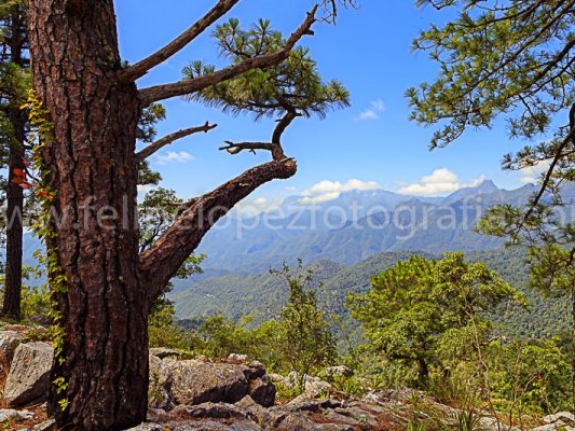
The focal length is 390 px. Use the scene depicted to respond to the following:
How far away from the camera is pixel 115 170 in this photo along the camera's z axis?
7.67ft

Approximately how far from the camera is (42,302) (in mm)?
10547

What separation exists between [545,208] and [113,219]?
673 centimetres

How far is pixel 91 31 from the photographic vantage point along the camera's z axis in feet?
7.69

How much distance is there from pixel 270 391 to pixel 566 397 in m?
13.6

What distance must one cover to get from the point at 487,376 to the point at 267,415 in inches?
63.8

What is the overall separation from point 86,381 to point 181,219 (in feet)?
3.82

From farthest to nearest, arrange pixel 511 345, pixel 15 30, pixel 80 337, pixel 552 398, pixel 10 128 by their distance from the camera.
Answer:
1. pixel 552 398
2. pixel 15 30
3. pixel 10 128
4. pixel 511 345
5. pixel 80 337

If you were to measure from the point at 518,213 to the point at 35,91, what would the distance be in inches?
271

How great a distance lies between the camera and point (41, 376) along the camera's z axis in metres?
2.97

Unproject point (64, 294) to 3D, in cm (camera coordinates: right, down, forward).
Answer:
(-131, 46, 230)

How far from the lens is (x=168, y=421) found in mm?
2473

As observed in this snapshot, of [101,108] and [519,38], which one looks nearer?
[101,108]

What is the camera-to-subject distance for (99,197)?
2.29 m

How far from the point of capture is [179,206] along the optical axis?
3172 mm

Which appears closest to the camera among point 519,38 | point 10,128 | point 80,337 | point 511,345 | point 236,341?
point 80,337

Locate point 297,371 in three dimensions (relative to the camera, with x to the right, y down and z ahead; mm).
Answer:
(149, 2416, 6095)

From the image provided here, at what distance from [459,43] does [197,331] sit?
344 inches

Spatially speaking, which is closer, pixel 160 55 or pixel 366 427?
pixel 160 55

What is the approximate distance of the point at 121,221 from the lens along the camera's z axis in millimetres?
2331

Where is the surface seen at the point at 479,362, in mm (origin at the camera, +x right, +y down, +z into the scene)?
(1190, 913, 2446)

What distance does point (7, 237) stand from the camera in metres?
8.10

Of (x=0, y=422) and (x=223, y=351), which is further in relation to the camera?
(x=223, y=351)
